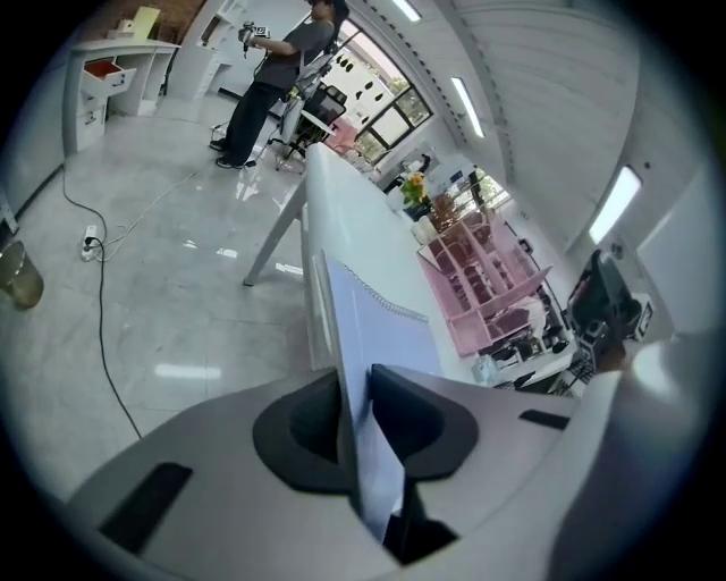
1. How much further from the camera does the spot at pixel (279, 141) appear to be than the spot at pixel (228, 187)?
72.7 centimetres
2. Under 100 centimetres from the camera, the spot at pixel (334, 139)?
no
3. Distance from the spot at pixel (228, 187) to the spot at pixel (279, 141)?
139.7 centimetres
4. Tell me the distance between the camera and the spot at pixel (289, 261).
116.2 centimetres
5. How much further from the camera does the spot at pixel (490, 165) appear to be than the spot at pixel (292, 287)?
192.5 centimetres
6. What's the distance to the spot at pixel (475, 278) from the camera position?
39.3 centimetres
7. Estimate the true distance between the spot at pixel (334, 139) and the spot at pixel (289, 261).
276.2 centimetres
